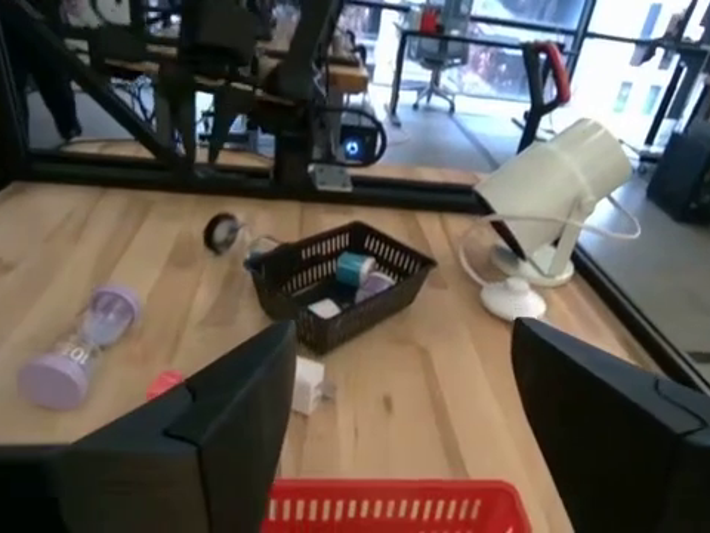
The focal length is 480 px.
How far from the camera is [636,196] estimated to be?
3266 mm

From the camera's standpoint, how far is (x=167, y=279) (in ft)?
1.61

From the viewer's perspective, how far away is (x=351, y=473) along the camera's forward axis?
326mm

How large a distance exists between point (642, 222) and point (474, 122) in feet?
5.27

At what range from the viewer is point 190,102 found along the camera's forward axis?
41.7 centimetres

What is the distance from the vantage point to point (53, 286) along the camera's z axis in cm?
45.8

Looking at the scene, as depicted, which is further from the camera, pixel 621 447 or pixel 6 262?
pixel 6 262

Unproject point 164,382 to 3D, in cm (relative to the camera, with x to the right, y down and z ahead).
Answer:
(-13.2, 8.1, 33.9)

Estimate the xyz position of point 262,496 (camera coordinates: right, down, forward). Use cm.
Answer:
(-1.6, 4.0, 8.4)

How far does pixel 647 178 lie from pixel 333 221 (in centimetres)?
365.9

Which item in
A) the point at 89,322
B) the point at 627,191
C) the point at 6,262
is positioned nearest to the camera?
the point at 89,322

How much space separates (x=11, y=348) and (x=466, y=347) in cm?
38.3

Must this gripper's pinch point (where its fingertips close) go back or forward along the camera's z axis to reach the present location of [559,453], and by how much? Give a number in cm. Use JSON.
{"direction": "back", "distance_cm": 2.3}

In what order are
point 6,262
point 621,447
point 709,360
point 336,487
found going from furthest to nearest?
point 709,360 > point 6,262 > point 336,487 > point 621,447

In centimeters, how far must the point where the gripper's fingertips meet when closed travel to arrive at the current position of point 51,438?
31.9

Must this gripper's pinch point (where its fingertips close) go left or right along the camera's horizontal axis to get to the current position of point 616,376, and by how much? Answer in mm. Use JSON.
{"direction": "right", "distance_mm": 27}

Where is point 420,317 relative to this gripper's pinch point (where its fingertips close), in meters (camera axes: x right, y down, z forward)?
(0.052, 0.033, 0.371)

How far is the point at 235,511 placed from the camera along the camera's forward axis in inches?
2.83

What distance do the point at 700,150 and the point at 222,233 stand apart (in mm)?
3255

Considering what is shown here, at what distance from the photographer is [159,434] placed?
0.06 m

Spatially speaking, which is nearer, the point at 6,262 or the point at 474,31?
the point at 6,262

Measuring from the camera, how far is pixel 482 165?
10.086 ft

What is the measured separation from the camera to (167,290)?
0.47 m

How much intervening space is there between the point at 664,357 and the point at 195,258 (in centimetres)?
48.7

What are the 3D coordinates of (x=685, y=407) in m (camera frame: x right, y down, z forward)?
(0.045, 0.019, 0.064)

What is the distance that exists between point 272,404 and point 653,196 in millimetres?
3711

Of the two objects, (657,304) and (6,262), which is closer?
(6,262)
